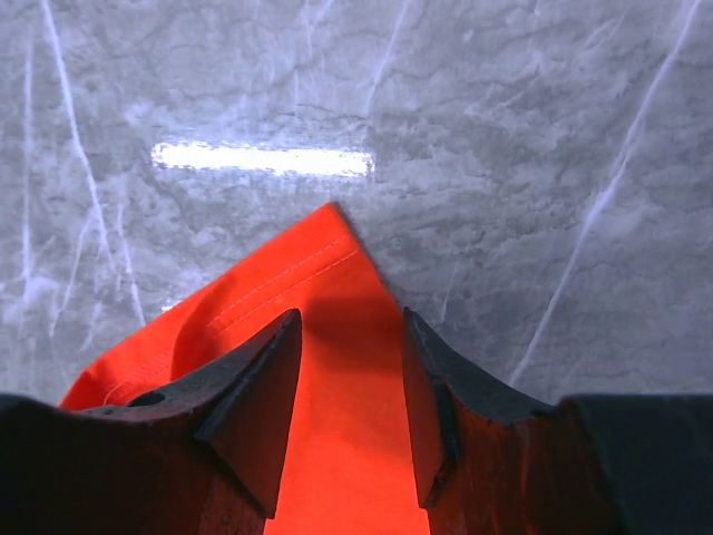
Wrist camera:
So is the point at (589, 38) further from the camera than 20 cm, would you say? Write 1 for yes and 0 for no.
0
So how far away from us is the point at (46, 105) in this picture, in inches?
6.3
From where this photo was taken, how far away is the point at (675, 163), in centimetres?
12.5
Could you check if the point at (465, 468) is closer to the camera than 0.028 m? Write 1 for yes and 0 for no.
0
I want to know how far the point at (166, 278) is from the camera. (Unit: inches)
6.6
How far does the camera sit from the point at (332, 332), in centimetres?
15.6
